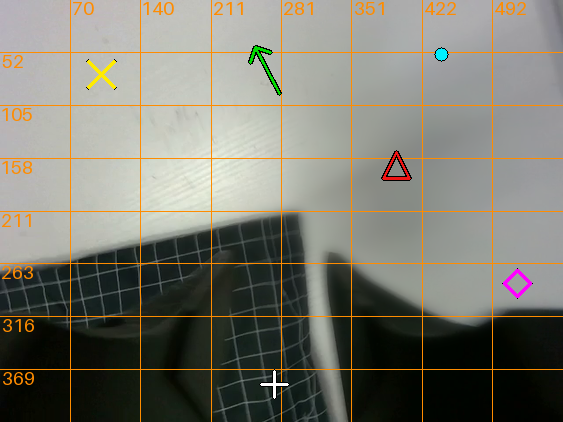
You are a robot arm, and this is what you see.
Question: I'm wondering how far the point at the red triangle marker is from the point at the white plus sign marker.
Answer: 19.2 centimeters

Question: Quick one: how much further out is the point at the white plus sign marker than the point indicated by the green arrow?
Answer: 4.4 centimeters

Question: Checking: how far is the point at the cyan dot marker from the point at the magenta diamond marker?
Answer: 17.0 centimeters

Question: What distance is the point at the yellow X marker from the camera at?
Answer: 23.9 centimeters

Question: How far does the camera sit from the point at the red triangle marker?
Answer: 23.6 centimeters

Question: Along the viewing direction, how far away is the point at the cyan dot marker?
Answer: 21.9 centimeters

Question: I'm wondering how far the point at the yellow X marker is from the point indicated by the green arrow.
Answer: 11.0 centimeters

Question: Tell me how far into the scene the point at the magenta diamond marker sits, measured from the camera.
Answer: 24.7 centimeters

